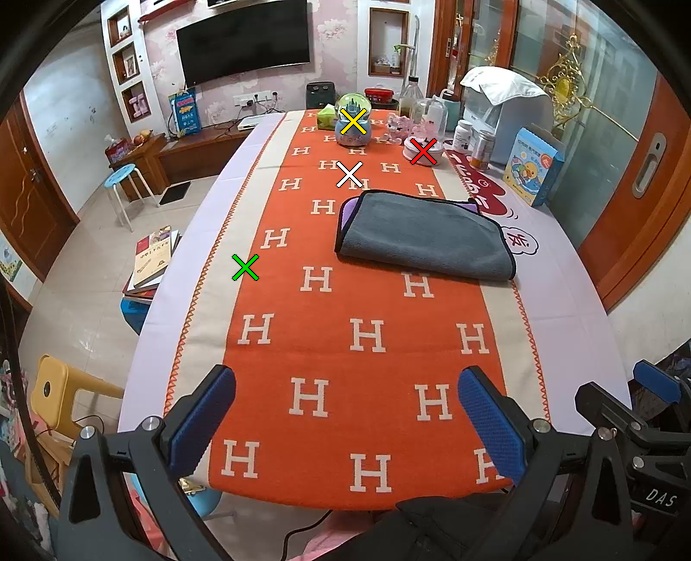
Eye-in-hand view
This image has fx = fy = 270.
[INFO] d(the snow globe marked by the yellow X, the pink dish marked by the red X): 20.5cm
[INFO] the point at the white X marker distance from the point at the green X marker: 32.7cm
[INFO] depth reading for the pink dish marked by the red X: 57.6cm
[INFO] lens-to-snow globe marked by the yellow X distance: 60.4cm
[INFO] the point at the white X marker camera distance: 56.8cm
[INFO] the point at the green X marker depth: 41.2cm
